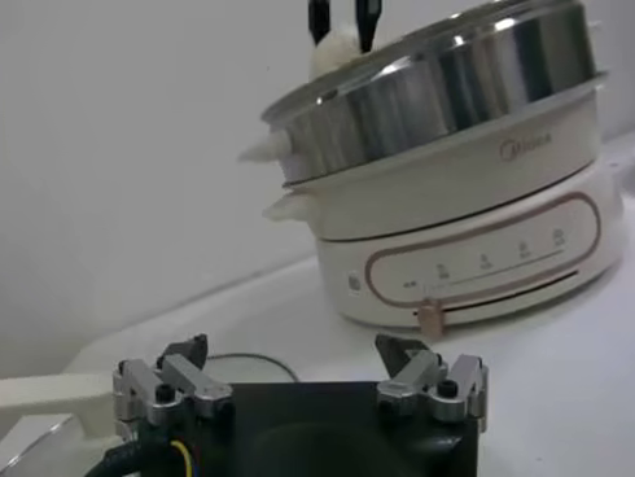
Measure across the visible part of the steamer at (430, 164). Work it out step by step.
Real span: about 21.0 cm
Opposite edges: (405, 37), (463, 323)
Span in pixels = sqrt((463 - 405)^2 + (323 - 37)^2) = 292 px
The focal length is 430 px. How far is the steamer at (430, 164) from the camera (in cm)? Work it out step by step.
Distance from the camera = focal length * real span / span in pixels = 430 * 21.0 / 292 = 30.9 cm
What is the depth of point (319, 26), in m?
0.424
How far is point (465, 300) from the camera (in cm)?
31.4
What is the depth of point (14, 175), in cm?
69.4
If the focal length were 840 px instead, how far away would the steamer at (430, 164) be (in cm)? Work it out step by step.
Distance from the camera = focal length * real span / span in pixels = 840 * 21.0 / 292 = 60.4 cm
